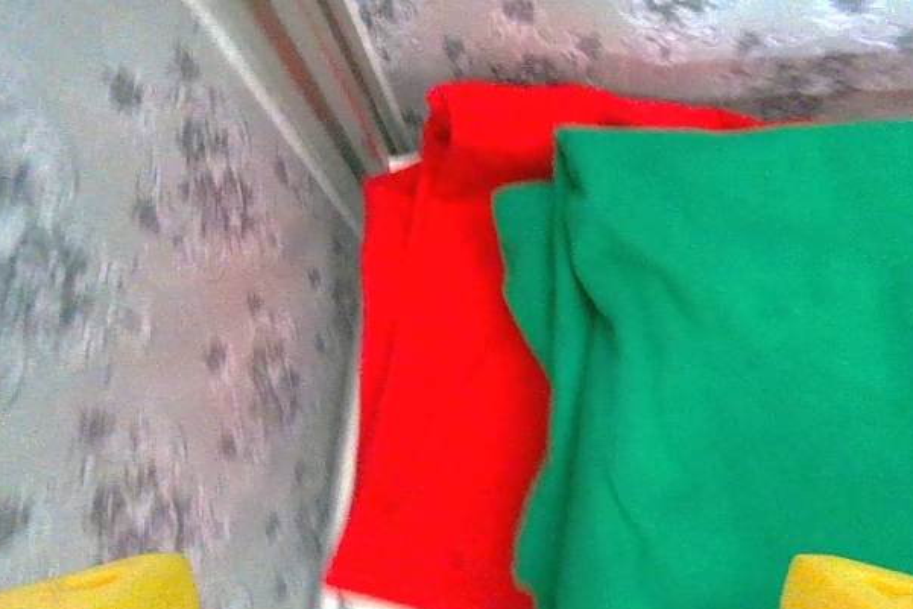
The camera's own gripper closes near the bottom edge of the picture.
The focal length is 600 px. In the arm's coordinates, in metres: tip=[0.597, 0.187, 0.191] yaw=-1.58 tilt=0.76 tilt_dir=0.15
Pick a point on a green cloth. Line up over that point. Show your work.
Green cloth: pixel (734, 302)
Spot straight below the gripper: (540, 570)
Gap right in the picture ≈ 0.067 m
Gap up in the picture ≈ 0.084 m
Picture right, in the arm's axes = (cos(yaw), sin(yaw)) = (cos(-1.58), sin(-1.58)) = (-0.009, -1.000)
Picture up, in the arm's axes = (-sin(yaw), cos(yaw)) = (1.000, -0.009)
Move = gap right × picture right + gap up × picture up = 0.067 × (-0.009, -1.000) + 0.084 × (1.000, -0.009) = (0.083, -0.068) m
New position = tip + move = (0.597, 0.187) + (0.083, -0.068) = (0.680, 0.119) m
Distance to move = √(0.083² + (-0.068)²) = 0.107 m
Lined up to begin with (within 0.02 m)? 0.107 ≥ 0.02, so no
